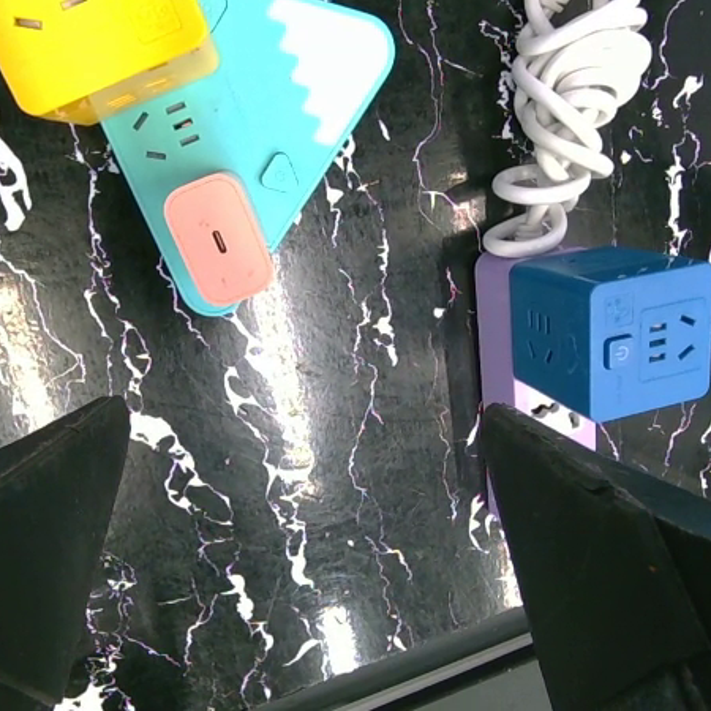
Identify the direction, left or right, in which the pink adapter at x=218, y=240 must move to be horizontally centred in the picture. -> right
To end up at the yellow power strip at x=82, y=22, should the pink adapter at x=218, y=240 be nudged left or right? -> left
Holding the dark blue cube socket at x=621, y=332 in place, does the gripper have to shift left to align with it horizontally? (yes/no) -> No.
